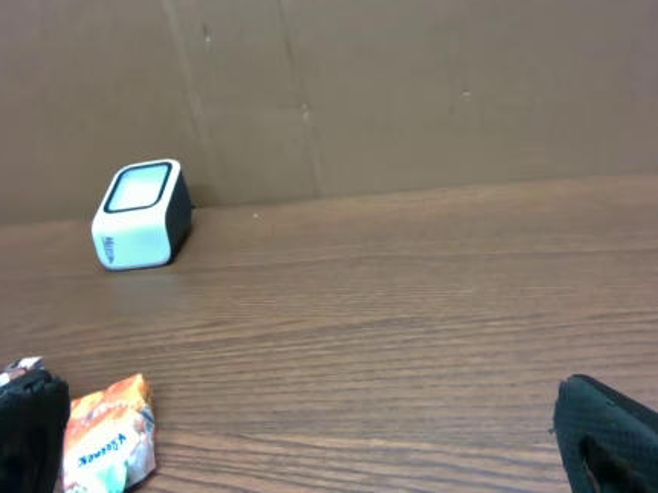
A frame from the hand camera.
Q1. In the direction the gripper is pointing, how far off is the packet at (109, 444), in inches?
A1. 5.5

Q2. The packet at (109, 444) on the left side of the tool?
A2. yes

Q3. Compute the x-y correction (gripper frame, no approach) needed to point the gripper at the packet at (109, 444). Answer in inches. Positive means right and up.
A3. -5.1, -7.0

